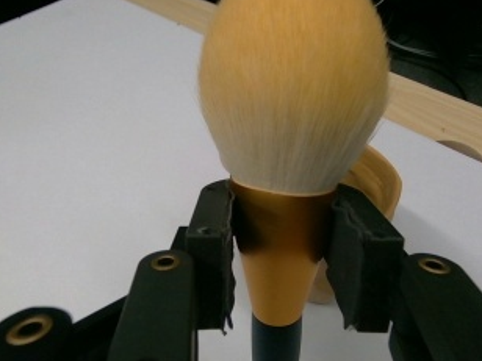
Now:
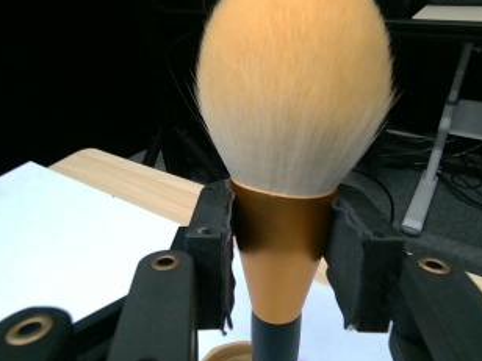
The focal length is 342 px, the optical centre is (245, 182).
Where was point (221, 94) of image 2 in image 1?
moved
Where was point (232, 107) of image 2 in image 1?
moved
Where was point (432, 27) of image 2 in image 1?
out of view
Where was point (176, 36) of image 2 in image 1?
out of view
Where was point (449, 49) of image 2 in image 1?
out of view
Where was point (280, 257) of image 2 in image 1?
moved
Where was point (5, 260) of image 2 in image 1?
[75, 70]
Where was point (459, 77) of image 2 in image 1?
out of view
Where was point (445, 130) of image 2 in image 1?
out of view
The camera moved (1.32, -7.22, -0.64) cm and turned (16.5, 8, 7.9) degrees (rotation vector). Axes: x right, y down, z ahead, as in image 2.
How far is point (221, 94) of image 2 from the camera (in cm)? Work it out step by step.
Match in image 1: it moved, so can't triangulate
Estimated depth: about 7.5 cm
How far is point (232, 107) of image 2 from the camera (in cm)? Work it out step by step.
Match in image 1: it moved, so can't triangulate
Estimated depth: about 7.5 cm
